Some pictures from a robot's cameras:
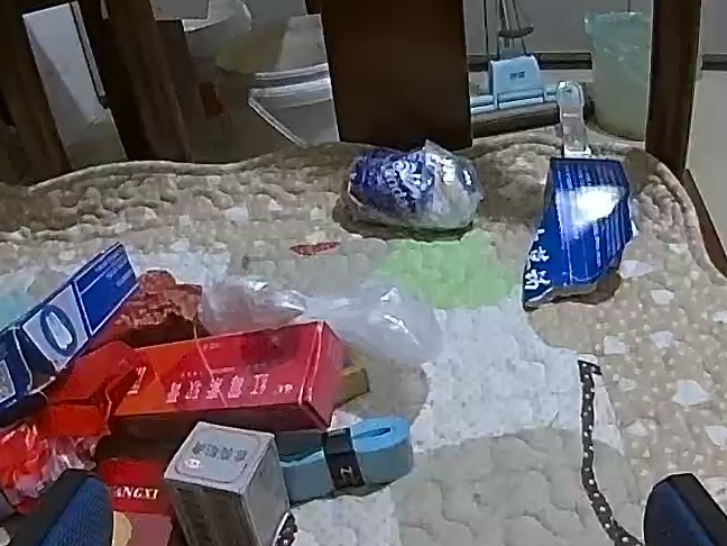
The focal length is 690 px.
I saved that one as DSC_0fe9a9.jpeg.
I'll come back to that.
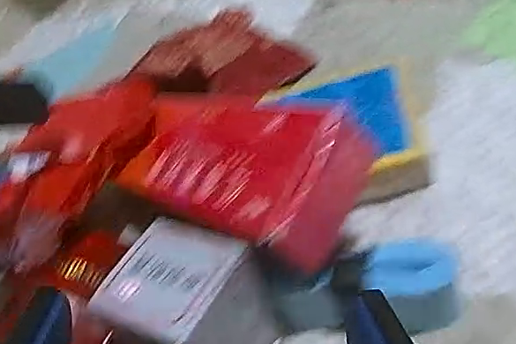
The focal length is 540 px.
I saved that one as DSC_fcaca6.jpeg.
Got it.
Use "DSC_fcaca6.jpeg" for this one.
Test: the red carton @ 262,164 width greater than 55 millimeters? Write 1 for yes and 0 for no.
0
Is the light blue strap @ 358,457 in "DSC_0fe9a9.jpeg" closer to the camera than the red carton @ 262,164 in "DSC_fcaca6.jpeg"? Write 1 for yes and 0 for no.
0
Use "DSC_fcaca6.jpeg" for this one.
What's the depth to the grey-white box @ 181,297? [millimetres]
About 140 millimeters
